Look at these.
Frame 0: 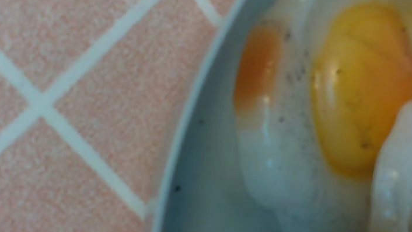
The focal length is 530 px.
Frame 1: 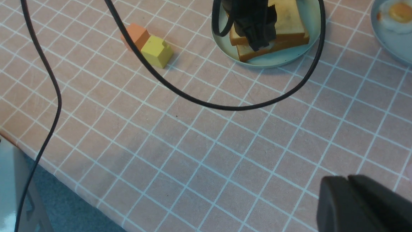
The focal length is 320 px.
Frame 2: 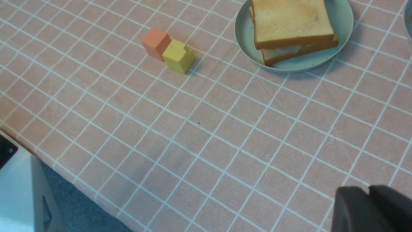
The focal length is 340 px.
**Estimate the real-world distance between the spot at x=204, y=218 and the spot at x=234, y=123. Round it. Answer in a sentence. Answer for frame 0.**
The distance from the spot at x=204, y=218 to the spot at x=234, y=123 is 2 centimeters.

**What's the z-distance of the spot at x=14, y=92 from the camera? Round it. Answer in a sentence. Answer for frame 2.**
The range from the camera to the spot at x=14, y=92 is 64 centimeters.

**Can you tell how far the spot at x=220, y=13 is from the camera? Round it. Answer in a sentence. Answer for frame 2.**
Judging by eye, the spot at x=220, y=13 is 62 centimeters from the camera.

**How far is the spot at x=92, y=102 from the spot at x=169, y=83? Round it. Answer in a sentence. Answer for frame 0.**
The straight-line distance between the spot at x=92, y=102 and the spot at x=169, y=83 is 2 centimeters.

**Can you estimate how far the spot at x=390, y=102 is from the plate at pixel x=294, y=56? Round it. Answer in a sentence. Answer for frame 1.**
The distance of the plate at pixel x=294, y=56 from the spot at x=390, y=102 is about 16 centimeters.

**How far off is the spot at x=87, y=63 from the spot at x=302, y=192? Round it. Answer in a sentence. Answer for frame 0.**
The actual distance between the spot at x=302, y=192 and the spot at x=87, y=63 is close to 5 centimeters.

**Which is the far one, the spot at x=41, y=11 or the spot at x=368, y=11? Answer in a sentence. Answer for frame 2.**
Depth comparison of the spot at x=41, y=11 and the spot at x=368, y=11: the farther is the spot at x=41, y=11.

